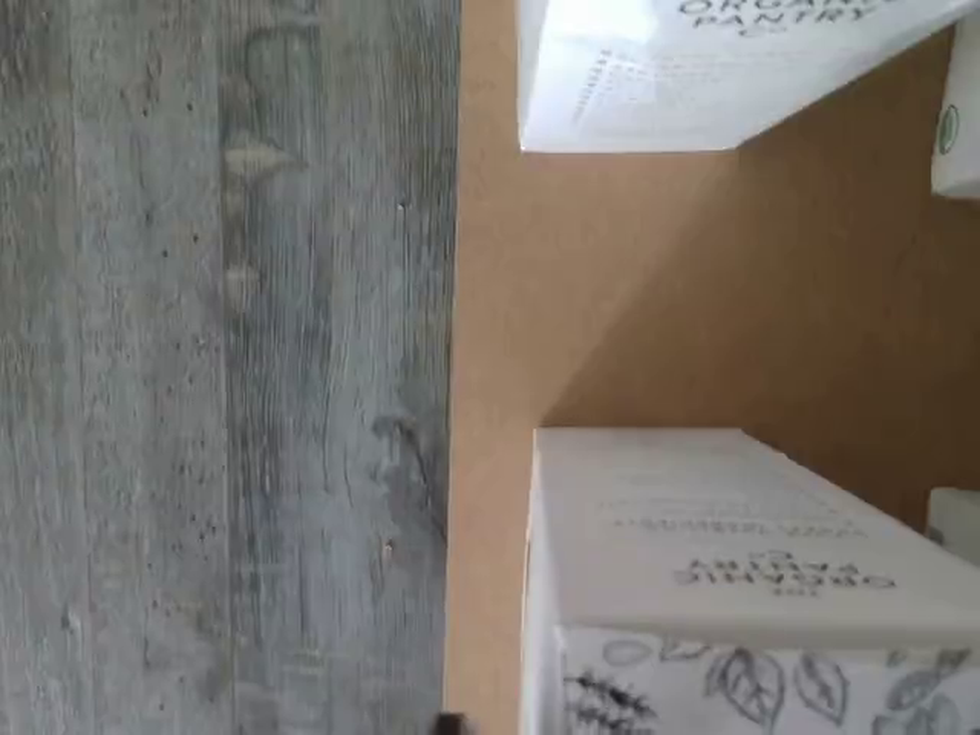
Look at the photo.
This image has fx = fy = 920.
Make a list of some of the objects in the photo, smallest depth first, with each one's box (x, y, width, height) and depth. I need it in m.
- white printed box: [521, 429, 459, 306], 0.128 m
- white printed box: [518, 0, 462, 152], 0.169 m
- brown cardboard sheet: [446, 0, 534, 735], 0.286 m

